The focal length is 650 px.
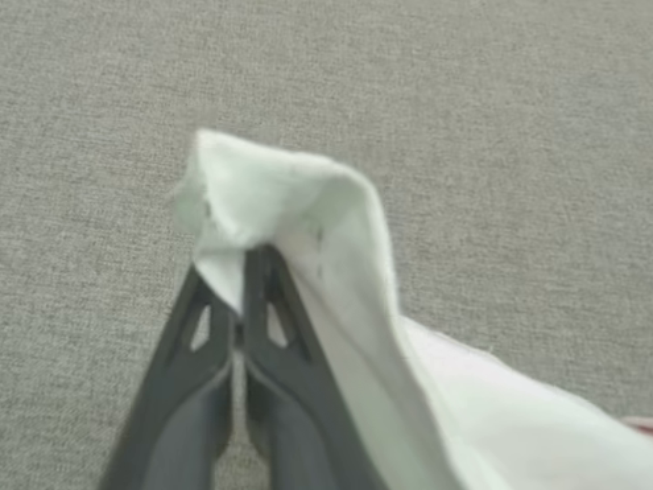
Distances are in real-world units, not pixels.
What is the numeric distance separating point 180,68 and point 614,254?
0.565ft

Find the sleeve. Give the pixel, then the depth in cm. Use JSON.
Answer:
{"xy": [294, 205], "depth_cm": 8.9}

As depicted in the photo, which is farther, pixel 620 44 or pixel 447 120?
pixel 620 44

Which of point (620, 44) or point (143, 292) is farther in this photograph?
point (620, 44)

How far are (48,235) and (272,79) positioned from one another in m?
0.112

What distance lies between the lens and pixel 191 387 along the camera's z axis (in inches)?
2.90

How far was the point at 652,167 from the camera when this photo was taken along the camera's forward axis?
273mm

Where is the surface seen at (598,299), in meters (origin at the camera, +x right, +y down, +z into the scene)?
(0.087, 0.017, 0.225)

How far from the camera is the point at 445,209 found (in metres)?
0.234

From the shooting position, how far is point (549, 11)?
342 millimetres

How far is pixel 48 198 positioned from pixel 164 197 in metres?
0.038

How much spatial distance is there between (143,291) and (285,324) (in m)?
0.112

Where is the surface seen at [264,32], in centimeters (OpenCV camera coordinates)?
(-2.6, -9.2, 27.4)

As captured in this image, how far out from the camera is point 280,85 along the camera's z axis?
0.837 feet

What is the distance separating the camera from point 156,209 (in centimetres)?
20.6

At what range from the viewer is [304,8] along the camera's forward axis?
0.293 metres

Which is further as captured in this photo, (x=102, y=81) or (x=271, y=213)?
(x=102, y=81)

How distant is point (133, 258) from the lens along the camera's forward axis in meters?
0.194
